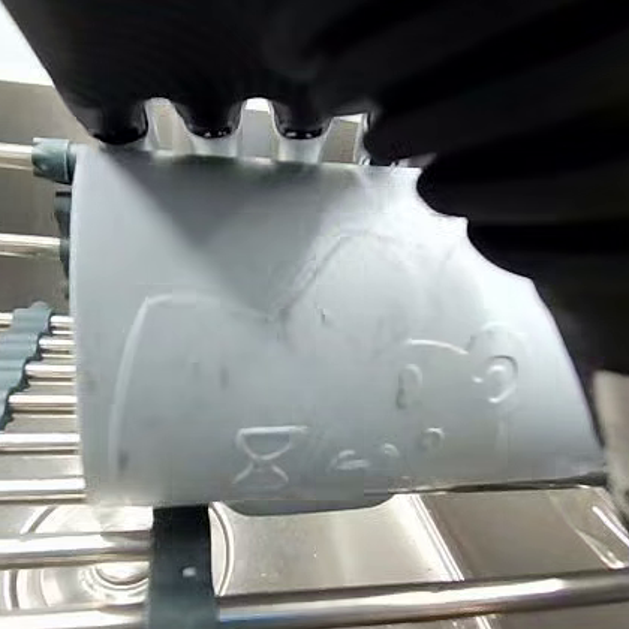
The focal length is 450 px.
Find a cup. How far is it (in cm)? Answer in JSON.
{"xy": [298, 345], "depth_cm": 8.3}
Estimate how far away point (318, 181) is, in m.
0.091
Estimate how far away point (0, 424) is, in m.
0.121
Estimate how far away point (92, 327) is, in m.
0.081
